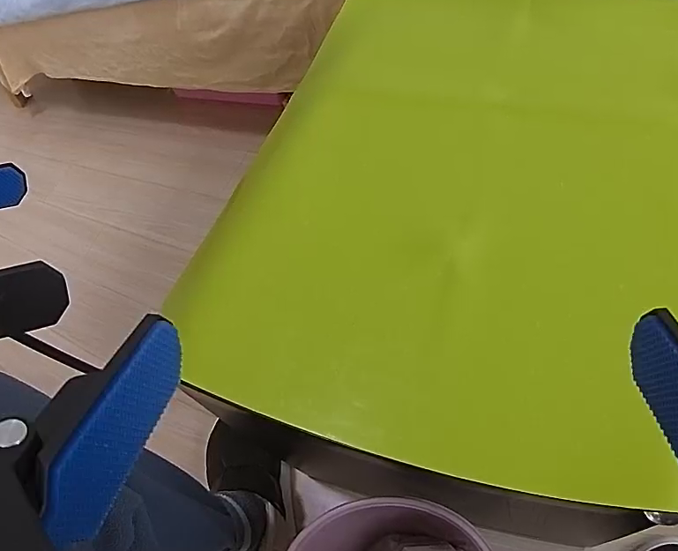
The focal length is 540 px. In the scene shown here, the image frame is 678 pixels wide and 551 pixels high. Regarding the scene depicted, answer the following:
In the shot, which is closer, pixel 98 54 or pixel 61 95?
pixel 98 54

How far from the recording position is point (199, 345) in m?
0.42

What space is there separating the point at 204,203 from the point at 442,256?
0.77 metres

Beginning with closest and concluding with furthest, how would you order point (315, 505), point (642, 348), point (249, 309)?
point (642, 348), point (249, 309), point (315, 505)

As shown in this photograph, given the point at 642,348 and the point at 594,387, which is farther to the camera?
the point at 594,387

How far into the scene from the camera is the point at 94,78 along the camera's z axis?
119.8cm

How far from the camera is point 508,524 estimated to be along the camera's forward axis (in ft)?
1.93

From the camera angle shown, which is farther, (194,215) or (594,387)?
(194,215)

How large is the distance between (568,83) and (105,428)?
51.5 cm

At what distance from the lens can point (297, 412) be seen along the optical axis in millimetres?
373

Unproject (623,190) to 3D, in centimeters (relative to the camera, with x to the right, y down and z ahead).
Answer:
(23.2, -6.2, 39.6)

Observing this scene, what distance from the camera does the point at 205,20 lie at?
88.6 cm

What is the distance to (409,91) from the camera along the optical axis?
1.716 feet

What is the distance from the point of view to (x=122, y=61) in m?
1.09

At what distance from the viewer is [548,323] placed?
0.36 meters

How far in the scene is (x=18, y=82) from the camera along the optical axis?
55.11 inches

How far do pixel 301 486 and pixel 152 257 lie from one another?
1.793 ft

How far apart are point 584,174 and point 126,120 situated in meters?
1.24

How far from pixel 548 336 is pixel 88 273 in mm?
970

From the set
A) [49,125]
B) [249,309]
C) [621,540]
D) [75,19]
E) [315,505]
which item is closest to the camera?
[249,309]

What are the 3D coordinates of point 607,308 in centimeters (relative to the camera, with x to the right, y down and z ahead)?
(18.6, 2.9, 35.0)

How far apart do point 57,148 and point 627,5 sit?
4.645 ft

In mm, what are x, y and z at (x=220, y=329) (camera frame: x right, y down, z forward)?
(-94, 45, 426)
